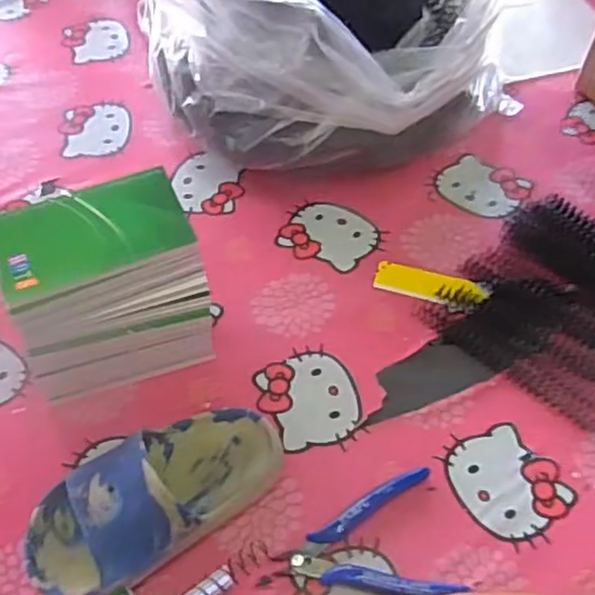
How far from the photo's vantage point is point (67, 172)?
0.660 metres

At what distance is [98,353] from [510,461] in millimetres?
310

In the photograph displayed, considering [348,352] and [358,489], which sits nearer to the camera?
[358,489]

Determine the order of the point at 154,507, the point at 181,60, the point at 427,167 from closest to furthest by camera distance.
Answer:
the point at 154,507, the point at 181,60, the point at 427,167

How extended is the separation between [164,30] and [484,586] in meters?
0.498

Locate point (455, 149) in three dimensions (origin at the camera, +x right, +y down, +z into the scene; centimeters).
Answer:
(15.4, -14.4, 67.1)

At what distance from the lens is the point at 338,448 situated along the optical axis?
0.488 meters

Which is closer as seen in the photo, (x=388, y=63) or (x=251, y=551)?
(x=251, y=551)

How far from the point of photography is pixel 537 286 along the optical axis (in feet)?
1.850

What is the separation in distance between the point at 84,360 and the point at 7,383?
73 millimetres

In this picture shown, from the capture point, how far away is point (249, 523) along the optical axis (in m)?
0.454

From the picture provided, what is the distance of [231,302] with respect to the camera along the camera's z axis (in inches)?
22.14

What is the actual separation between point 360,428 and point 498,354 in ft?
0.417

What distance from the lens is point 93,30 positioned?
31.45 inches

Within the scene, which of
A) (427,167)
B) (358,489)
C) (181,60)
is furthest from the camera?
(427,167)

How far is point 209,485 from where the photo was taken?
45.7 cm

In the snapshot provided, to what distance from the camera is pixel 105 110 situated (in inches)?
27.90

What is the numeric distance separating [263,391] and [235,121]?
0.770 feet

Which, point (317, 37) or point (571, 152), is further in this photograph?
point (571, 152)

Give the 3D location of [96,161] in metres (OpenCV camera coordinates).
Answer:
(-0.200, -0.134, 0.670)

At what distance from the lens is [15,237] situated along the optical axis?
0.456m

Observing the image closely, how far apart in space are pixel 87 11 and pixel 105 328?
531mm

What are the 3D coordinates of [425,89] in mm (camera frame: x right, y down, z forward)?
(104, -168, 558)
